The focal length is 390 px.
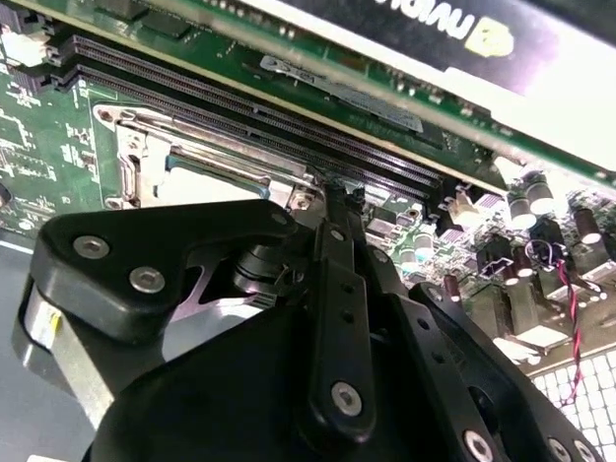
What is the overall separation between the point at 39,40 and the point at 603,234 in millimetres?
202

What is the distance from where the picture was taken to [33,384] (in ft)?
0.625

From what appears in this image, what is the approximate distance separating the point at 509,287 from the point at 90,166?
0.658ft

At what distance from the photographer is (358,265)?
122 millimetres

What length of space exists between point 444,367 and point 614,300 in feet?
0.398

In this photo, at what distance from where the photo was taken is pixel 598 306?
0.161 metres

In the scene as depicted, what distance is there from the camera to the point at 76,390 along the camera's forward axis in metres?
0.071

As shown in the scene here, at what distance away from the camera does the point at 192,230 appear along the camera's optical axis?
92 millimetres

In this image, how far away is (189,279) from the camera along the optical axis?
0.312 ft

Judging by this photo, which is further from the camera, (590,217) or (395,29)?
(590,217)

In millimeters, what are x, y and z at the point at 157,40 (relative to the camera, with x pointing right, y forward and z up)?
(-36, 92, 45)

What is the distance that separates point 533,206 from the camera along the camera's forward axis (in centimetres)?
14.0

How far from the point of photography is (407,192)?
5.83 inches

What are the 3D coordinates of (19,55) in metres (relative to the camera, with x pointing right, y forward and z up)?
(-0.084, 0.111, 0.051)

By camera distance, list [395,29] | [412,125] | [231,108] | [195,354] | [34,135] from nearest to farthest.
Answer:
1. [395,29]
2. [195,354]
3. [412,125]
4. [231,108]
5. [34,135]

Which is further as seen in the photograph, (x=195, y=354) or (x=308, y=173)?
(x=308, y=173)

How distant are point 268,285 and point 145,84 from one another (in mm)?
80

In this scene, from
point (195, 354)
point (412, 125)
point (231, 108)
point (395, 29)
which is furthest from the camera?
point (231, 108)

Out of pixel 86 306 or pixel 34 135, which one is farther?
pixel 34 135

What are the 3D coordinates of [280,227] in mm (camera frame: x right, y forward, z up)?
(-8, 111, 1)

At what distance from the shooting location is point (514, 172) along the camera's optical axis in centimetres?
11.5

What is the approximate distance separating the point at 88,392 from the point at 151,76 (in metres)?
0.100

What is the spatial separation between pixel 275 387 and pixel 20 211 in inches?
8.24
